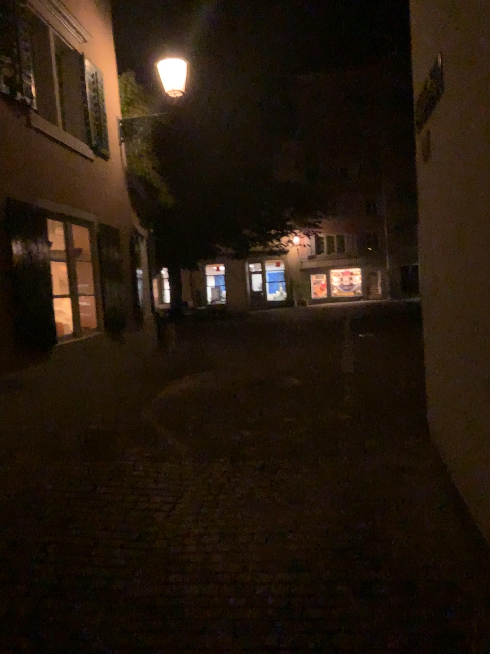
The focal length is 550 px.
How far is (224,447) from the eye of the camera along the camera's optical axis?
4.72m

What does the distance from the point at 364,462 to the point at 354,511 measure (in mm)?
815

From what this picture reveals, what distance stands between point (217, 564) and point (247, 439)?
2051mm

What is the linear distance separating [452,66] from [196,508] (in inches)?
114

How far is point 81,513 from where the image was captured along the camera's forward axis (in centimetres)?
359

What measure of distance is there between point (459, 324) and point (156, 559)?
209 centimetres

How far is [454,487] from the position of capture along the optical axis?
3.18 meters

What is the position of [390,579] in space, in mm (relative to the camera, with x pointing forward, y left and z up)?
(2559, -686, -1215)

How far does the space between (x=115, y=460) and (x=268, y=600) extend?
231 cm

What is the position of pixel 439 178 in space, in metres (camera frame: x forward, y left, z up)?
(2.92, -1.04, 0.75)

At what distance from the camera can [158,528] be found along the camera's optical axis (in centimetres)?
333

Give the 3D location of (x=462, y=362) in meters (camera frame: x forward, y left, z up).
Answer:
(2.99, -1.19, -0.23)

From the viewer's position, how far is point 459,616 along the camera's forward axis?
2273 mm

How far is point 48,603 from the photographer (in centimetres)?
263

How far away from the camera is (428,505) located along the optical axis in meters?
3.22

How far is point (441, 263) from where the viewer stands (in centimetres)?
309

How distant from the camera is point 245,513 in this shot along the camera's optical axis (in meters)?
3.42
